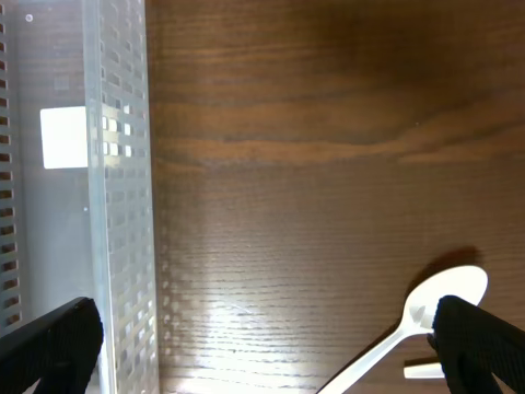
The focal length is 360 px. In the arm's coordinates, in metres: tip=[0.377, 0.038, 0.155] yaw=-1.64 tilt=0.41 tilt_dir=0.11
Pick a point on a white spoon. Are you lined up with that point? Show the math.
White spoon: pixel (462, 280)
Where the gripper would land: (278, 236)
Gap right in the picture ≈ 0.125 m
Gap up in the picture ≈ -0.025 m
Picture right, in the arm's axes = (cos(yaw), sin(yaw)) = (cos(-1.64), sin(-1.64)) = (-0.069, -0.998)
Picture up, in the arm's axes = (-sin(yaw), cos(yaw)) = (0.998, -0.069)
Move = gap right × picture right + gap up × picture up = 0.125 × (-0.069, -0.998) + (-0.025) × (0.998, -0.069) = (-0.034, -0.123) m
Goal = tip + move = (0.377, 0.038) + (-0.034, -0.123) = (0.343, -0.085) m
Length of the move = √((-0.034)² + (-0.123)²) = 0.128 m
Lined up (within 0.02 m)? 0.128 ≥ 0.02, so no
